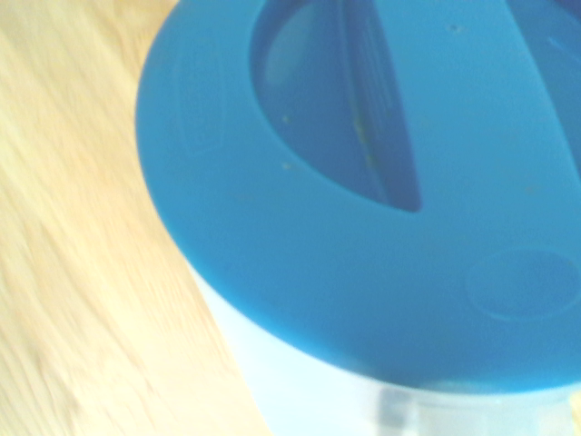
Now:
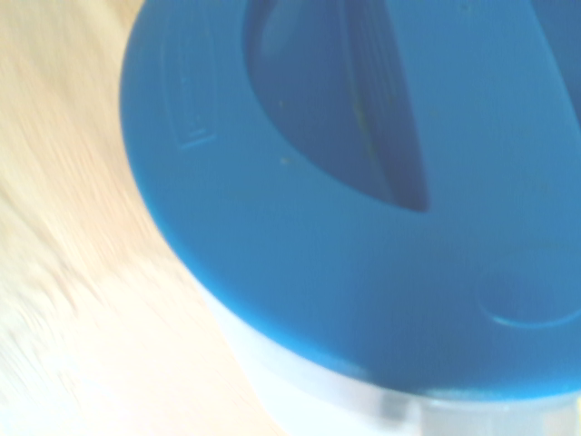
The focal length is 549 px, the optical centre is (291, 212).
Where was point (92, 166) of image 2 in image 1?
[179, 280]
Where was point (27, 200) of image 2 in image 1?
[121, 311]
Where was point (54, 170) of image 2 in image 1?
[146, 283]
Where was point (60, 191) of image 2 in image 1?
[150, 303]
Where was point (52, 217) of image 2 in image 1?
[140, 328]
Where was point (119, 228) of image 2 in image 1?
[199, 341]
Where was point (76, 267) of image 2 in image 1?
[158, 380]
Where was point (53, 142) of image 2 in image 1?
[147, 257]
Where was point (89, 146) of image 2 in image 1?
[177, 261]
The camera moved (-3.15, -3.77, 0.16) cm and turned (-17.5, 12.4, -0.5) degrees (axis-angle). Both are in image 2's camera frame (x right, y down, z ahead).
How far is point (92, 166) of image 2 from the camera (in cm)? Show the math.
In image 1: (179, 280)
Lens distortion: small
Without the rotation = (179, 280) rotated by (17.5, -12.4, 0.5) degrees = (45, 107)
Parallax in y = 107 − 166 = -59 px
Pixels from centre = 107 − 212 = -105 px
Depth = (focal length × move down − pixels from centre × move ahead) ÷ parallax = (549 × (-3.77) − (-105) × 0.16) ÷ (-59) = (-2069.73 − (-16.8)) ÷ (-59) = -2052.93 ÷ (-59) = 34.8 cm
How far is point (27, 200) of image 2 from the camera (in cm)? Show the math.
In image 1: (121, 311)
Lens distortion: small
Without the rotation = (121, 311) rotated by (17.5, -12.4, 0.5) degrees = (-20, 140)
Parallax in y = 140 − 200 = -60 px
Pixels from centre = 140 − 212 = -72 px
Depth = (focal length × move down − pixels from centre × move ahead) ÷ parallax = (549 × (-3.77) − (-72) × 0.16) ÷ (-60) = (-2069.73 − (-11.52)) ÷ (-60) = -2058.21 ÷ (-60) = 34.3 cm
